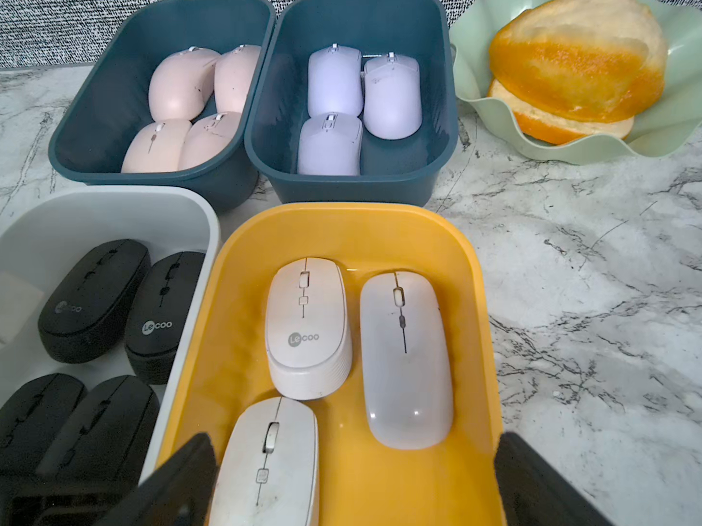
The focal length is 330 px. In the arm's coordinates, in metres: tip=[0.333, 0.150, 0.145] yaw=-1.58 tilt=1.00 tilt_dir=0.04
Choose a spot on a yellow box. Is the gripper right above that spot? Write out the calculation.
Yellow box: pixel (409, 505)
Spot straight below the gripper: (375, 469)
Gap right in the picture ≈ 0.020 m
Gap up in the picture ≈ -0.018 m
Picture right, in the arm's axes = (cos(yaw), sin(yaw)) = (cos(-1.58), sin(-1.58)) = (-0.009, -1.000)
Picture up, in the arm's axes = (-sin(yaw), cos(yaw)) = (1.000, -0.009)
Move = gap right * picture right + gap up * picture up = 0.020 * (-0.009, -1.000) + (-0.018) * (1.000, -0.009) = (-0.018, -0.020) m
Goal = tip + move = (0.333, 0.150) + (-0.018, -0.020) = (0.315, 0.130) m
Distance to move = sqrt((-0.018)^2 + (-0.020)^2) = 0.027 m
Lined up (within 0.02 m)? 0.027 >= 0.02, so no
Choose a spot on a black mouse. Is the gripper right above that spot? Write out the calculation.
Black mouse: pixel (84, 312)
Spot straight below the gripper: (375, 469)
Gap right in the picture ≈ -0.207 m
Gap up in the picture ≈ 0.089 m
Picture right, in the arm's axes = (cos(yaw), sin(yaw)) = (cos(-1.58), sin(-1.58)) = (-0.009, -1.000)
Picture up, in the arm's axes = (-sin(yaw), cos(yaw)) = (1.000, -0.009)
Move = gap right * picture right + gap up * picture up = -0.207 * (-0.009, -1.000) + 0.089 * (1.000, -0.009) = (0.091, 0.206) m
Goal = tip + move = (0.333, 0.150) + (0.091, 0.206) = (0.424, 0.356) m
Distance to move = sqrt(0.091^2 + 0.206^2) = 0.225 m
Lined up (within 0.02 m)? 0.225 >= 0.02, so no
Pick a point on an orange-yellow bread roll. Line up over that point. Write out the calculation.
Orange-yellow bread roll: pixel (577, 57)
Spot straight below the gripper: (375, 469)
Gap right in the picture ≈ 0.167 m
Gap up in the picture ≈ 0.263 m
Picture right, in the arm's axes = (cos(yaw), sin(yaw)) = (cos(-1.58), sin(-1.58)) = (-0.009, -1.000)
Picture up, in the arm's axes = (-sin(yaw), cos(yaw)) = (1.000, -0.009)
Move = gap right * picture right + gap up * picture up = 0.167 * (-0.009, -1.000) + 0.263 * (1.000, -0.009) = (0.261, -0.169) m
Goal = tip + move = (0.333, 0.150) + (0.261, -0.169) = (0.594, -0.019) m
Distance to move = sqrt(0.261^2 + (-0.169)^2) = 0.311 m
Lined up to begin with (within 0.02 m)? 0.311 >= 0.02, so no
